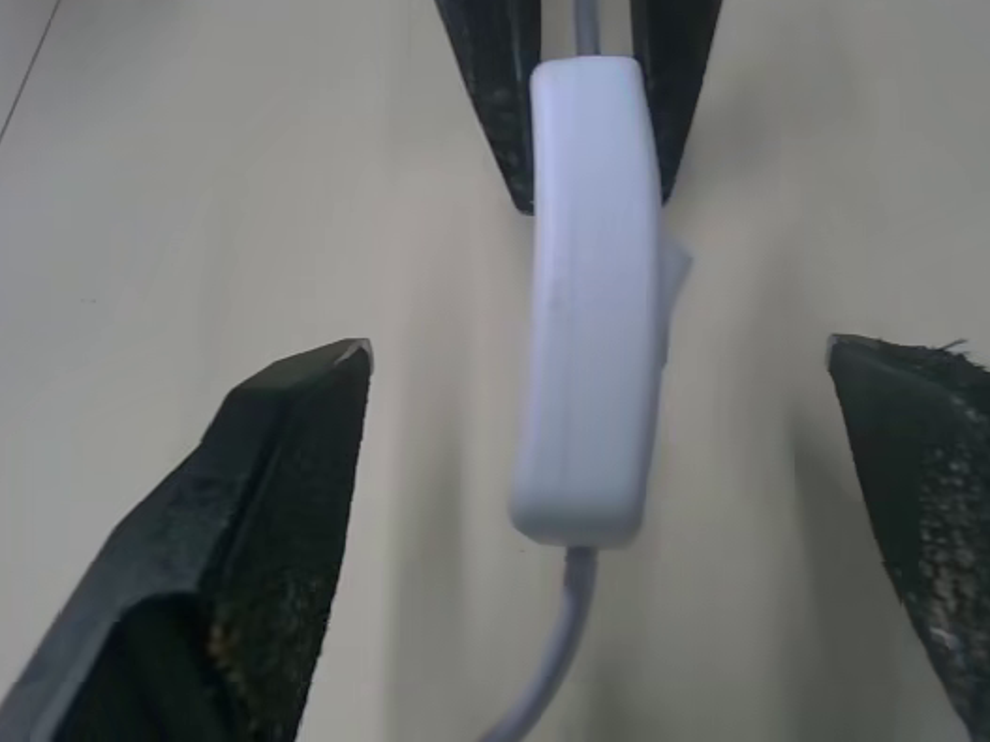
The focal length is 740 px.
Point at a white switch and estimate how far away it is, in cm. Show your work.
Position in the image: (587, 329)
Edge pixels: (590, 545), (612, 57)
Apparent span = √((612 − 590)² + (545 − 57)²) = 488 px
Actual span ≈ 5.9 cm
Distance = focal length × actual span / apparent span = 740 × 5.9 / 488 = 8.9 cm
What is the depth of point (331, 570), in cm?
8.1
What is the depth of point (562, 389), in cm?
8.1
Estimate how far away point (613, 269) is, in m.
0.083
